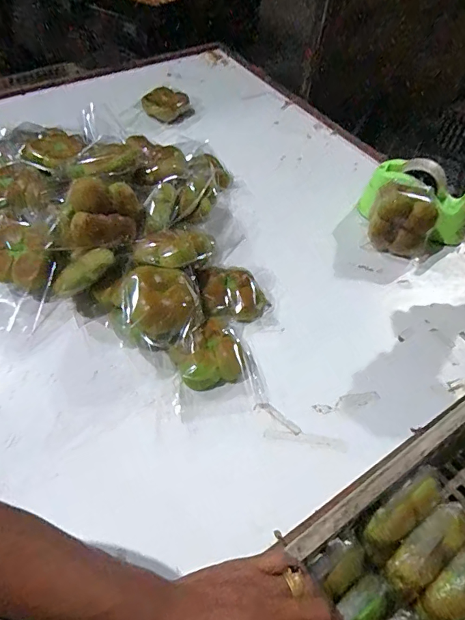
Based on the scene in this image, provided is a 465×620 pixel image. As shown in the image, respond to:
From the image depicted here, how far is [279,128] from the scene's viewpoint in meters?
1.059

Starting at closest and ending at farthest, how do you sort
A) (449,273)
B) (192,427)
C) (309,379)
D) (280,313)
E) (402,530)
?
(402,530) → (192,427) → (309,379) → (280,313) → (449,273)

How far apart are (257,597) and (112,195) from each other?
563 mm

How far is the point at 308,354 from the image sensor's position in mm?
663

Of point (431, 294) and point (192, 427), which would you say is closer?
point (192, 427)

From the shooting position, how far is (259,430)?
57.2 cm

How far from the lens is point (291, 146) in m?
1.015

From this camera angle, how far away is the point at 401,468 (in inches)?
16.96

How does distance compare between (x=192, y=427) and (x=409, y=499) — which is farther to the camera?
(x=192, y=427)

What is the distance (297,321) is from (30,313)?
41.7cm

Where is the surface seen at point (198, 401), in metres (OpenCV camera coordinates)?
(-0.047, 0.125, 0.585)

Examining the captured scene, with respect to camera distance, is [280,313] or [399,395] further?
[280,313]

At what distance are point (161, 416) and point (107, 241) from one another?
0.903 ft

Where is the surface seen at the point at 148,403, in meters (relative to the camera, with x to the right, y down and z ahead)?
(-0.115, 0.128, 0.585)

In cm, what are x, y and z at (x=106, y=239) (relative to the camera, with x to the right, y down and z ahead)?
(-19.1, -10.7, 65.3)

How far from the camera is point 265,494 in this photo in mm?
521

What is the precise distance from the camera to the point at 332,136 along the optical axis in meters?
1.064

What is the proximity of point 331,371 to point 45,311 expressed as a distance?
1.469 ft

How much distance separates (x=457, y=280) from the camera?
786 mm

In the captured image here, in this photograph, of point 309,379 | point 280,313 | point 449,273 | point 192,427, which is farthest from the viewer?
point 449,273

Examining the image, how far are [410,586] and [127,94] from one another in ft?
3.634

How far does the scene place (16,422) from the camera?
56.5 cm

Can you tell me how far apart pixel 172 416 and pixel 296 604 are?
292 mm
